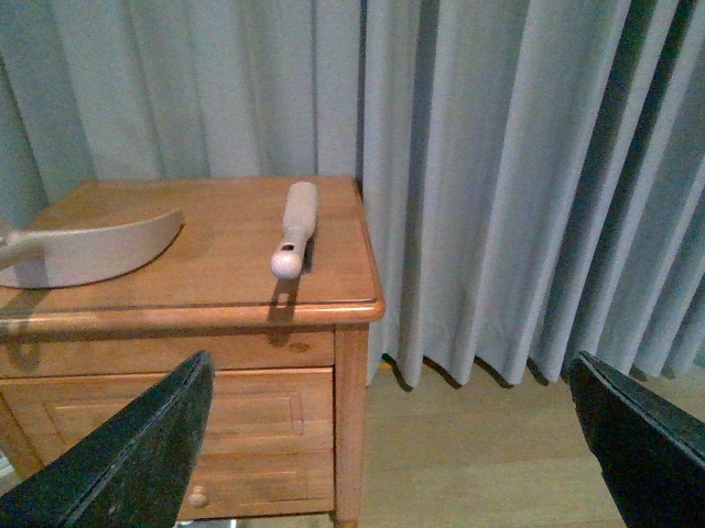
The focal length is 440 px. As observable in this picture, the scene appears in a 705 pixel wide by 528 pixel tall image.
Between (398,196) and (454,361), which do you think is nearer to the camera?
(398,196)

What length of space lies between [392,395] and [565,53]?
0.76 metres

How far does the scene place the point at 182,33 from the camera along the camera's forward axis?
2.214 ft

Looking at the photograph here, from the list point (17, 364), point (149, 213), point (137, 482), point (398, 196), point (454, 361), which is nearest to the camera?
point (137, 482)

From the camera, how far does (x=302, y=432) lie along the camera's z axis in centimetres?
56.4

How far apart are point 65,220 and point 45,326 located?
257 millimetres

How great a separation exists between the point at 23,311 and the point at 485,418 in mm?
875

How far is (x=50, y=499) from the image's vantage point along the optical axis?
60 mm

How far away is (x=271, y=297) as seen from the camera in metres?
0.46

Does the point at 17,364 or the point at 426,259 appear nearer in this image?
the point at 17,364

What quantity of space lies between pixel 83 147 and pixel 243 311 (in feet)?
1.74

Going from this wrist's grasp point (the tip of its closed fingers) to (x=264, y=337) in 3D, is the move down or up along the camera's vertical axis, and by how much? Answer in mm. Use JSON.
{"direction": "down", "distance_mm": 52}

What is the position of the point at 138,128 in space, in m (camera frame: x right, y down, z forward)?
(-0.360, -0.237, 0.732)

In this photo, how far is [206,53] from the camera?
2.195 feet

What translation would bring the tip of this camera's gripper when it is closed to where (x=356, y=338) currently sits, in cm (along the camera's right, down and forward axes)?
(-0.3, 5.4, 38.1)

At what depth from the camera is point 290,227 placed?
1.455 ft

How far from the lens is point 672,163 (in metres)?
0.78

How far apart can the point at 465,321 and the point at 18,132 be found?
893 millimetres

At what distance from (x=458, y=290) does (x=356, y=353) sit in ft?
1.62

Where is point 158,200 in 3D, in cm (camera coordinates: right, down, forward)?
(-31.2, -11.0, 70.2)

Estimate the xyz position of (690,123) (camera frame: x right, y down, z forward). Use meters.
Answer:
(0.571, -0.246, 0.734)

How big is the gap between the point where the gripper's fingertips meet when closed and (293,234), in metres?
0.32

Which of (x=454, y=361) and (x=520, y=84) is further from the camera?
(x=454, y=361)

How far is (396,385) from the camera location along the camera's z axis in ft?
3.46

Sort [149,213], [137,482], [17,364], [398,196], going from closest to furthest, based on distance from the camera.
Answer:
[137,482] < [17,364] < [149,213] < [398,196]

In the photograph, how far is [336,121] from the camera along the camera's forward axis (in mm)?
738

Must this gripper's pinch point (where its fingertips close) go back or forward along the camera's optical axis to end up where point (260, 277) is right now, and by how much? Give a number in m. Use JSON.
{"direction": "forward", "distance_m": 0.399}
